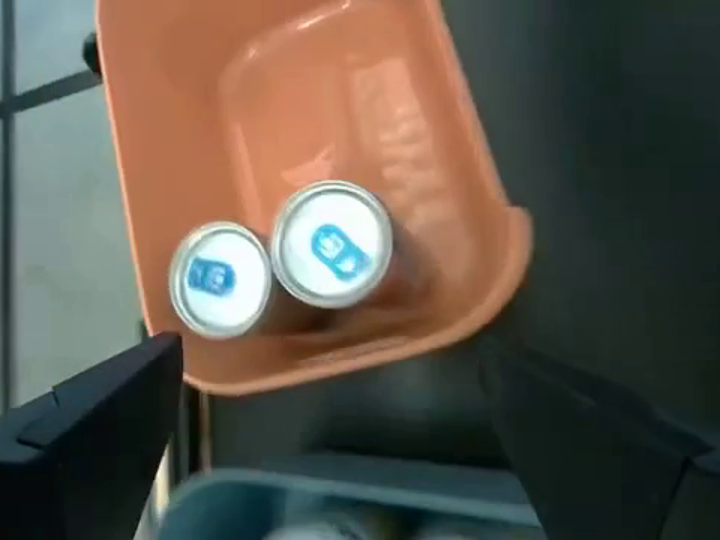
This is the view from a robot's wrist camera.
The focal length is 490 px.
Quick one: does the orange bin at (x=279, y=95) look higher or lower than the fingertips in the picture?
Higher
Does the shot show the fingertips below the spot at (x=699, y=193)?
Yep
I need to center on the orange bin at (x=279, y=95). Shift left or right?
Left
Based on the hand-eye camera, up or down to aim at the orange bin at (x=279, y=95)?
Up
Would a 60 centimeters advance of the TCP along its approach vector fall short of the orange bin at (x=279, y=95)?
Nope
